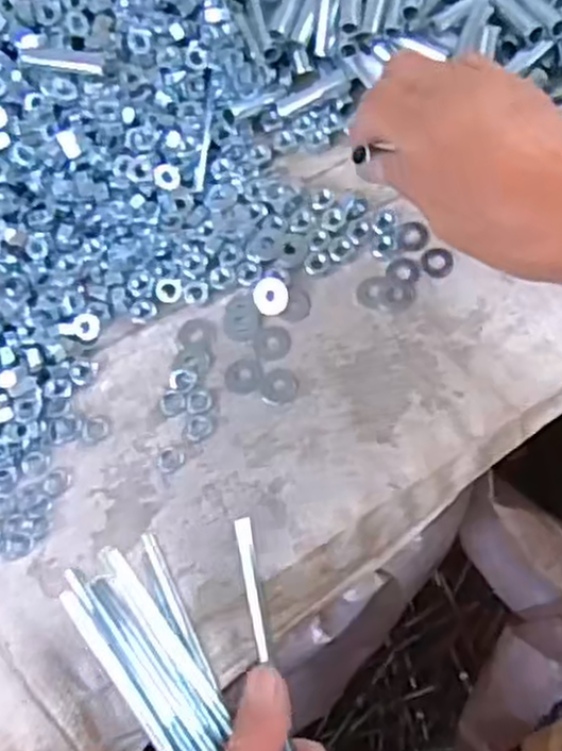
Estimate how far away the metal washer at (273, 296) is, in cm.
44.2
